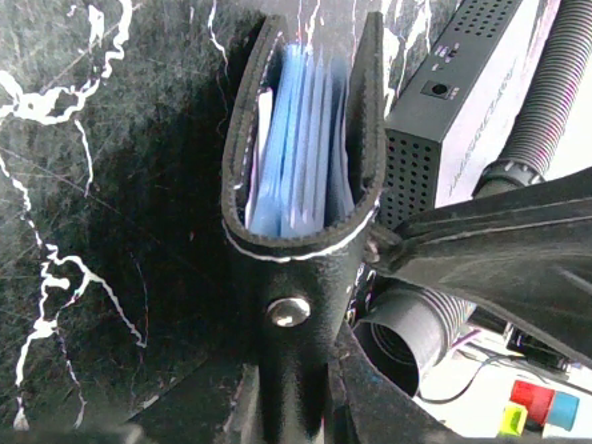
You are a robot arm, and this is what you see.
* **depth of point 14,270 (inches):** 3.5
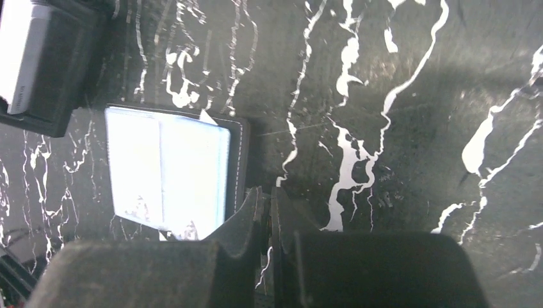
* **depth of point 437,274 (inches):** 1.2
